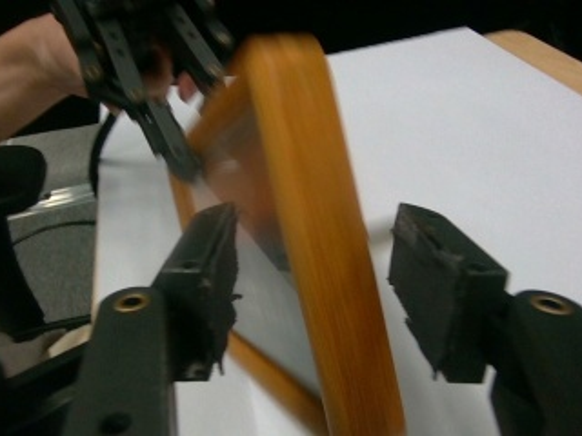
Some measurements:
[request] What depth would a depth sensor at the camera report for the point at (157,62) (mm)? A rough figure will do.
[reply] Maybe 228 mm.
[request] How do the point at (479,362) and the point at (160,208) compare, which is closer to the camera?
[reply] The point at (479,362) sits closer.
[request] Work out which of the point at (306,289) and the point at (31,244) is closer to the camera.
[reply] That's the point at (306,289).
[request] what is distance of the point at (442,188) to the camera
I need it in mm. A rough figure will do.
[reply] The depth is 346 mm.
